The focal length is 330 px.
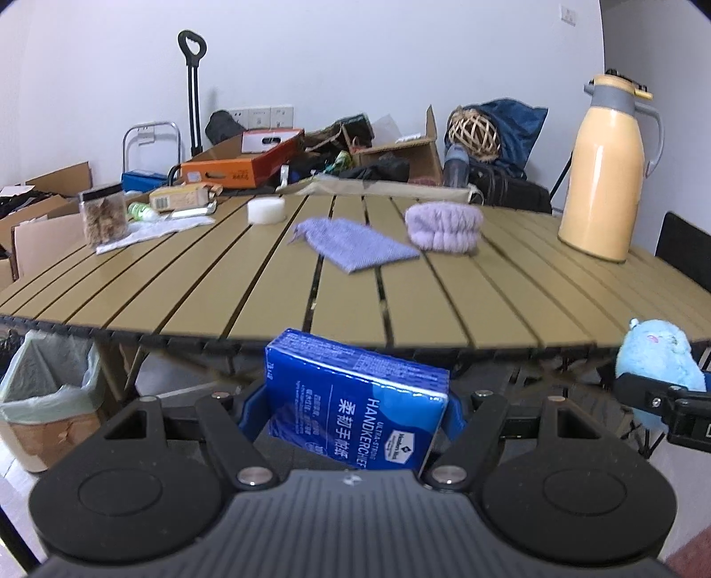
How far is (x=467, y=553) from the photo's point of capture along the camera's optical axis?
0.124ft

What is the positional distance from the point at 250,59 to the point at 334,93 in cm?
35.7

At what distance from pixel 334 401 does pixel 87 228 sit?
20.59 inches

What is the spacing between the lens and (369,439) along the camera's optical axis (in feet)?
0.393

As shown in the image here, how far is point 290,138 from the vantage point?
2.792 feet

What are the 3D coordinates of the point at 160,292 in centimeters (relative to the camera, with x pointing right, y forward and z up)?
(-18.7, 28.3, 0.4)

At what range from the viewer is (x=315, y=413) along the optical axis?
4.90 inches

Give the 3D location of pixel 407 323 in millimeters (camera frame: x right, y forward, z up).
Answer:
(41, 249, -20)

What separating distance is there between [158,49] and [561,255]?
1.529m

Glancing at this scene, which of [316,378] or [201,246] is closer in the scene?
[316,378]

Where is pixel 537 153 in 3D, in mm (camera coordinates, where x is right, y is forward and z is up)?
(758, 1125, 592)

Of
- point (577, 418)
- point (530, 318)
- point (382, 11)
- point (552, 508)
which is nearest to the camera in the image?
point (552, 508)

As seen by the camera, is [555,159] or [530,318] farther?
[555,159]

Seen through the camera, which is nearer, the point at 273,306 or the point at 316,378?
the point at 316,378

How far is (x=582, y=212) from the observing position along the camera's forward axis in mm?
432

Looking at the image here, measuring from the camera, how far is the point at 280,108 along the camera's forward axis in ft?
3.544

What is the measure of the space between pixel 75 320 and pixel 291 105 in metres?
1.120

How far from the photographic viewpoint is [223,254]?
1.239 feet

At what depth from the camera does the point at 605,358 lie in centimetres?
22.1

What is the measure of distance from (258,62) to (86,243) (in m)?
0.968

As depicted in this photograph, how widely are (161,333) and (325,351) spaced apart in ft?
0.549

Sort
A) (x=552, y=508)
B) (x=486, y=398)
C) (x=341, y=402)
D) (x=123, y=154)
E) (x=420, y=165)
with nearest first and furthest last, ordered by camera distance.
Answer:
(x=552, y=508), (x=486, y=398), (x=341, y=402), (x=420, y=165), (x=123, y=154)

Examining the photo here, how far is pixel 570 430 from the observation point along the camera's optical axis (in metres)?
0.079
